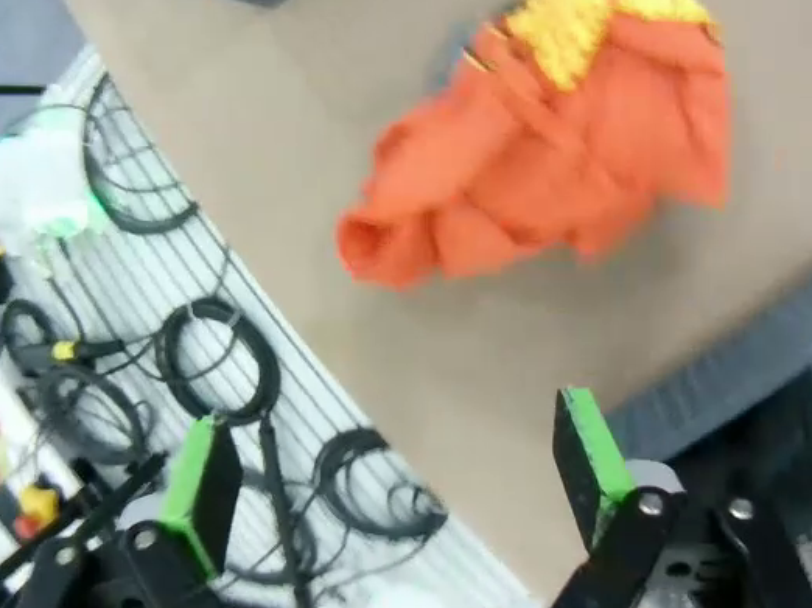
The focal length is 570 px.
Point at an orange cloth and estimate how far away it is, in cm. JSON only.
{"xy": [517, 162], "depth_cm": 36.8}
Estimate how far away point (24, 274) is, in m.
0.77
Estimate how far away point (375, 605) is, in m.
0.72
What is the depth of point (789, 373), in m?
0.30
